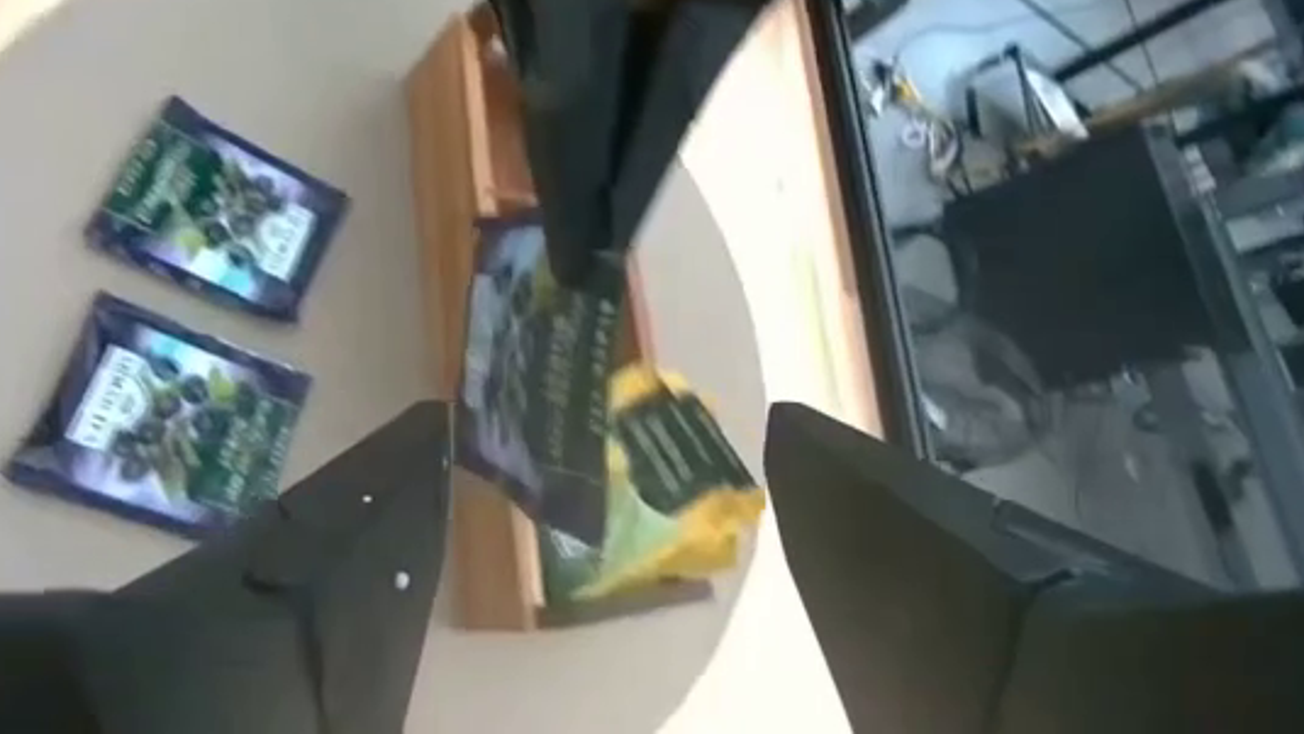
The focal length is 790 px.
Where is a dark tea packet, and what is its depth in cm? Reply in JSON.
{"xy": [157, 440], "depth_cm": 25.2}
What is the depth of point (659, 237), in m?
0.43
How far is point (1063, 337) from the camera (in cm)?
207.9
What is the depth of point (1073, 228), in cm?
206.2
